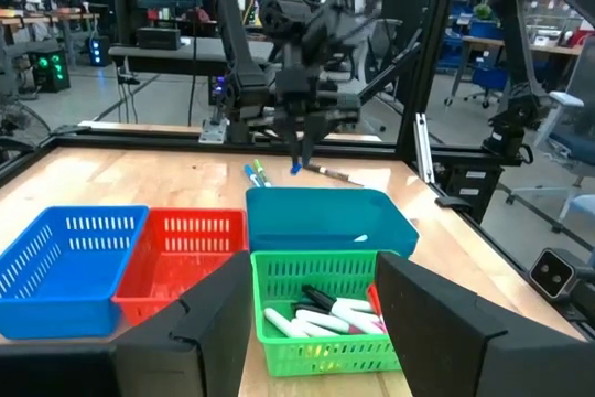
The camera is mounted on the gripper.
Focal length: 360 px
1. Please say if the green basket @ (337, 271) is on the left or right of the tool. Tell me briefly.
Aligning the TCP with the green basket @ (337, 271) requires a shift to the right.
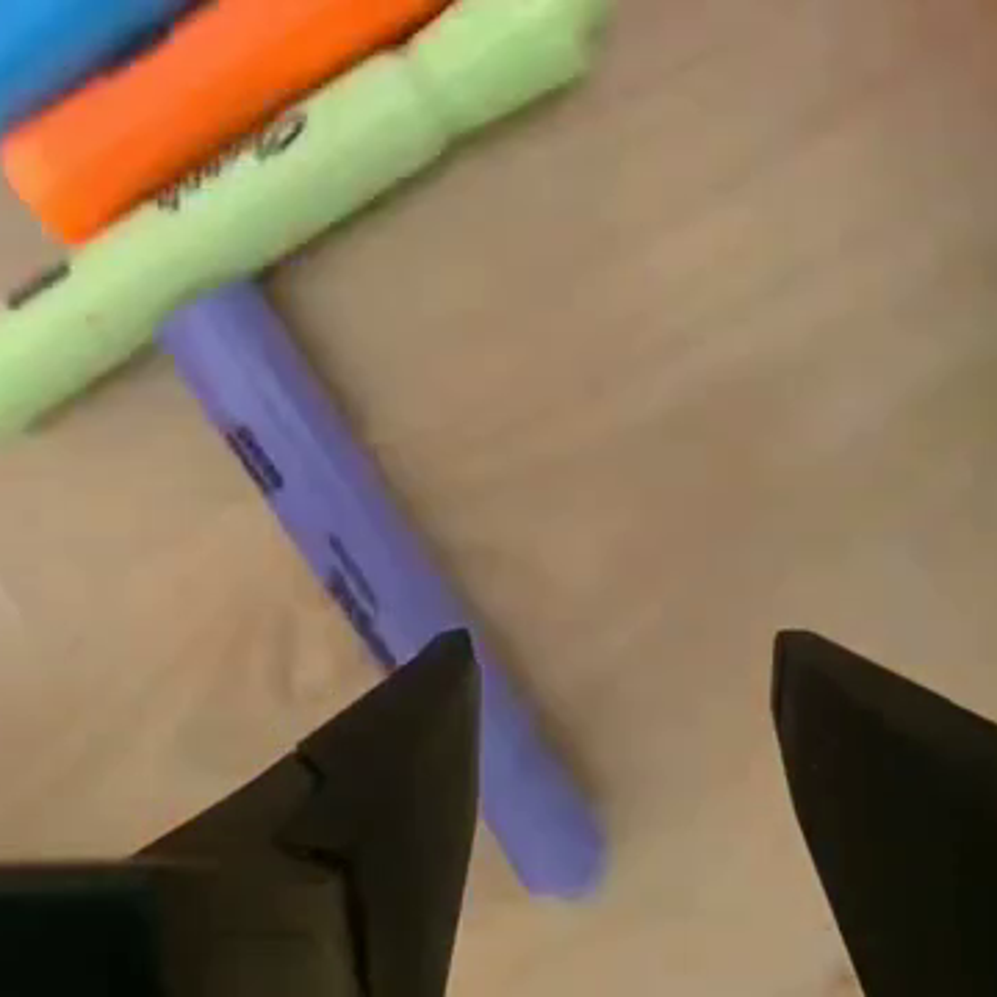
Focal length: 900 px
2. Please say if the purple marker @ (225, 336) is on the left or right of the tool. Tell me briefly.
Aligning the TCP with the purple marker @ (225, 336) requires a shift to the left.
